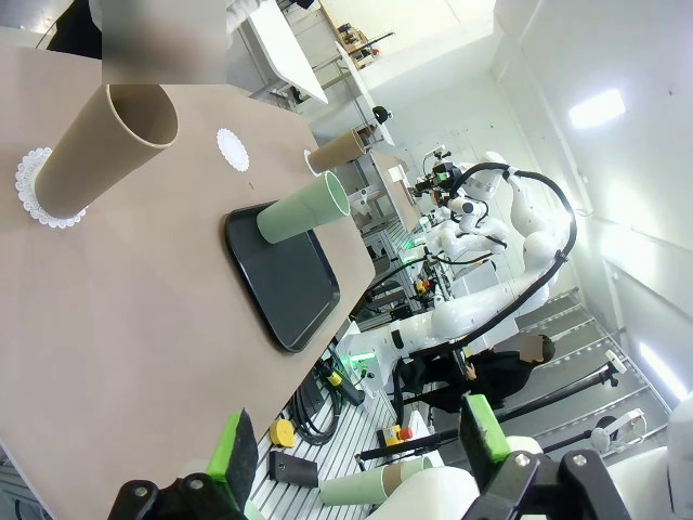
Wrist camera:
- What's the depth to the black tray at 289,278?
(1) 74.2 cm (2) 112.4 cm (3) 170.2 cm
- (1)
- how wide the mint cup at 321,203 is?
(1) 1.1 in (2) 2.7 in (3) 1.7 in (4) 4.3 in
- (2)
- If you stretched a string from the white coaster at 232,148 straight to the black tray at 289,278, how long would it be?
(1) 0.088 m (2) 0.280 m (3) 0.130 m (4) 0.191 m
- (2)
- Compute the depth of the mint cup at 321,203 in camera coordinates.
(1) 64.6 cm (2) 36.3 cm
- (1)
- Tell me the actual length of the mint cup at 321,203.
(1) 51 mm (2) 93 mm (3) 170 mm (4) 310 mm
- (3)
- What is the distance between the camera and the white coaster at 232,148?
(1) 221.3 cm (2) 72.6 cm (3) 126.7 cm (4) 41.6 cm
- (2)
